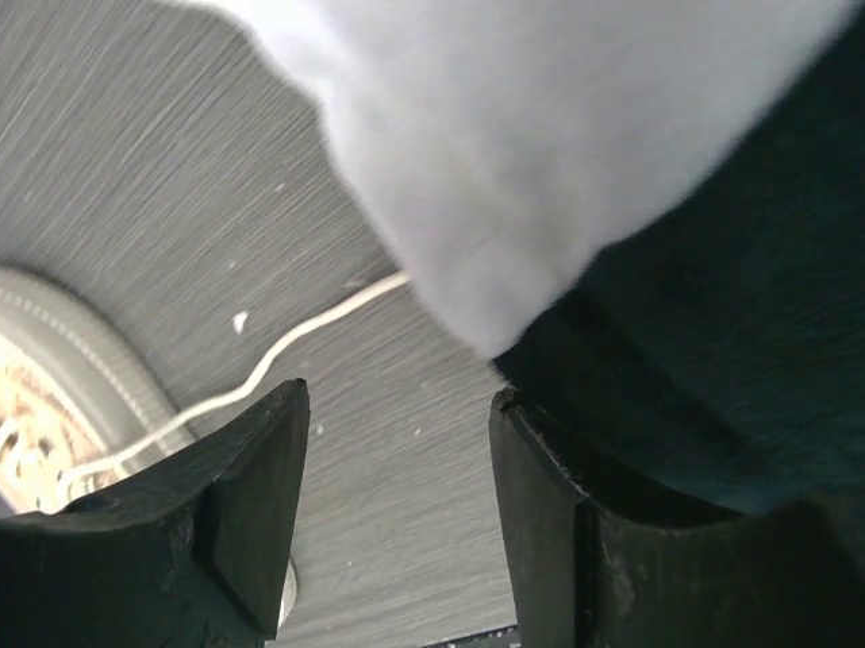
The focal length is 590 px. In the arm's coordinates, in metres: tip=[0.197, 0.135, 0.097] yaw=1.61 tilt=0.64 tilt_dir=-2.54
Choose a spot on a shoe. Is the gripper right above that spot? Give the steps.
Shoe: at (31, 381)
Where the gripper would land: (486, 306)
Offset right in the image ≈ -0.201 m
Offset up in the image ≈ -0.045 m
Image right, in the arm's axes = (cos(yaw), sin(yaw)) = (cos(1.61), sin(1.61)) = (-0.039, 0.999)
Image up, in the arm's axes = (-sin(yaw), cos(yaw)) = (-0.999, -0.039)
Move = offset right × image right + offset up × image up = -0.201 × (-0.039, 0.999) + (-0.045) × (-0.999, -0.039) = (0.053, -0.199) m
New position = tip + move = (0.197, 0.135) + (0.053, -0.199) = (0.250, -0.064) m
Distance to move = √(0.053² + (-0.199)²) = 0.206 m
Lined up (within 0.02 m)? 0.206 ≥ 0.02, so no
